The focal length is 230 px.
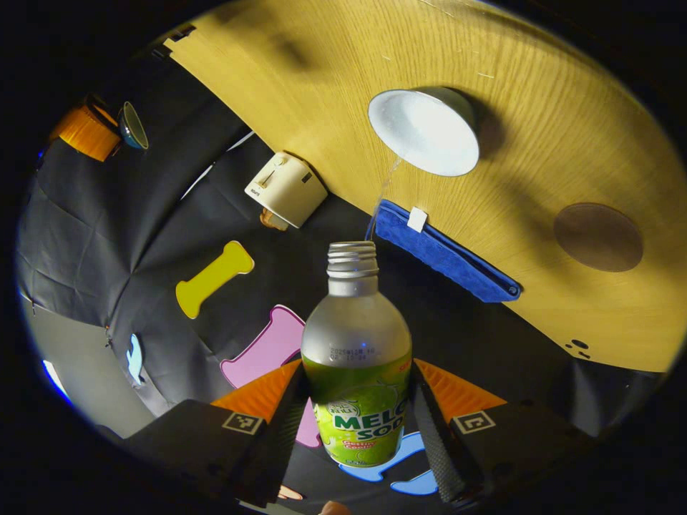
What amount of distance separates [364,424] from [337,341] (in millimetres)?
61

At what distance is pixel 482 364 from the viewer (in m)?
0.37

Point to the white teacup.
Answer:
[426, 131]

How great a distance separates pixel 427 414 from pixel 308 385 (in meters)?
0.07

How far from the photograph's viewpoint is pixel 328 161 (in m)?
0.45

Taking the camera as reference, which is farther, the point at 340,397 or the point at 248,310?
the point at 248,310

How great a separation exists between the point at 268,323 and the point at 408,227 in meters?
0.41

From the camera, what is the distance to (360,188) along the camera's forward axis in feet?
1.56

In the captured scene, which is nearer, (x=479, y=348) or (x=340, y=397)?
(x=340, y=397)

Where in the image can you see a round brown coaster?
(598, 236)

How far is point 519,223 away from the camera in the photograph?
227 millimetres

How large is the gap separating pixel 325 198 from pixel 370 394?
24.08 inches

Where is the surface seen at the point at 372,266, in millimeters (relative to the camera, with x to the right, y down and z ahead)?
(15, 5, 115)

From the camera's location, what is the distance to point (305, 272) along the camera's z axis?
0.56m

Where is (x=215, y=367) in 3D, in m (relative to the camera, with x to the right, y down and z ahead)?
(-0.371, 0.350, 0.509)

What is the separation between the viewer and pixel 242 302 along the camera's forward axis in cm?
56.0

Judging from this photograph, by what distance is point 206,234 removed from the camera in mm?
616

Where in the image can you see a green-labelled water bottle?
(357,343)

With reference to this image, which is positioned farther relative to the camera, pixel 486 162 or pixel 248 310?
pixel 248 310

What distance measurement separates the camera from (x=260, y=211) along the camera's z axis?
2.009 feet
